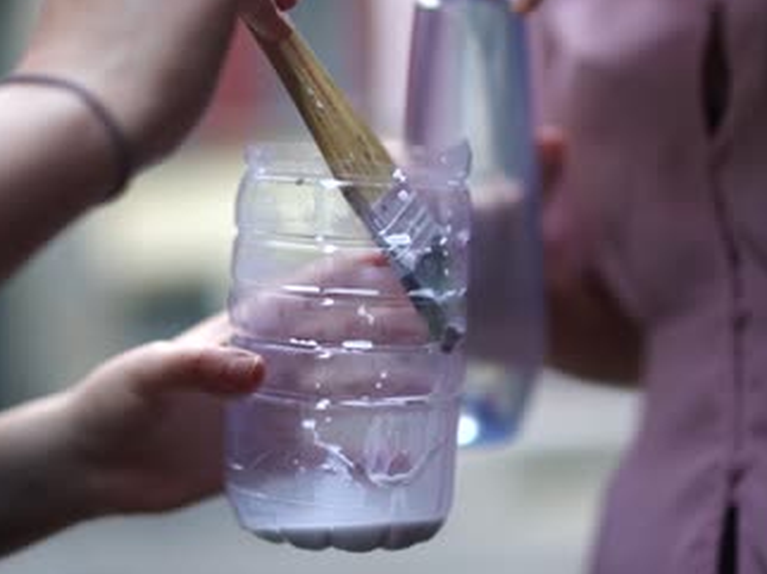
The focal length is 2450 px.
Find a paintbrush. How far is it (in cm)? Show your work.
Position in the image: (375, 182)
Edge pixels: (284, 39), (460, 337)
Apparent size = sqrt((460 - 284)**2 + (337 - 39)**2) = 346 px
Real size ~ 12.3 cm
Depth = focal length * real size / apparent size = 2450 * 12.3 / 346 = 87.1 cm
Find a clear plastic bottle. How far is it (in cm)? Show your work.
Position in the image: (341, 360)
Edge pixels: (308, 146), (356, 551)
Apparent size = sqrt((356 - 308)**2 + (551 - 146)**2) = 408 px
Real size ~ 15.2 cm
Depth = focal length * real size / apparent size = 2450 * 15.2 / 408 = 91.3 cm
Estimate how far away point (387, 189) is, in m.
0.876
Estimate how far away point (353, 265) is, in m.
0.905
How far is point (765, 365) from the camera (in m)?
1.000
